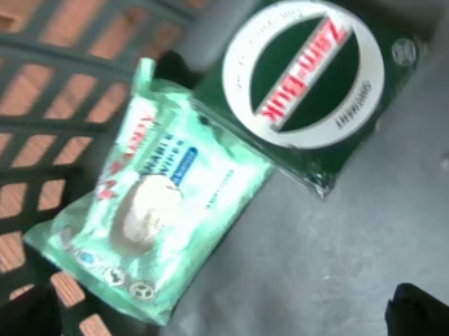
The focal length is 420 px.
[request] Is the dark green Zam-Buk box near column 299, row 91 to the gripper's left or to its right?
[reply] right
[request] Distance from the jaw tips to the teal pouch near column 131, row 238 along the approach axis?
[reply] 9 cm.
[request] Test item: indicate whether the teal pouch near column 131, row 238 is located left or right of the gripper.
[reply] Going by the photo, left.
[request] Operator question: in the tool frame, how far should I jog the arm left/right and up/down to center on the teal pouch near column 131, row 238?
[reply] The in-plane displacement from the gripper axis to the teal pouch near column 131, row 238 amounts to 4 cm left and 5 cm down.
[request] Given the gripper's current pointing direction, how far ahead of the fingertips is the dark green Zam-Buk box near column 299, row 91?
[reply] The dark green Zam-Buk box near column 299, row 91 is 8 cm ahead.
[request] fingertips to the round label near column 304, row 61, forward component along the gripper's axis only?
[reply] Roughly 8 cm ahead of the tips.
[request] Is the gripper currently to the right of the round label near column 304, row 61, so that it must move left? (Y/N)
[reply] N
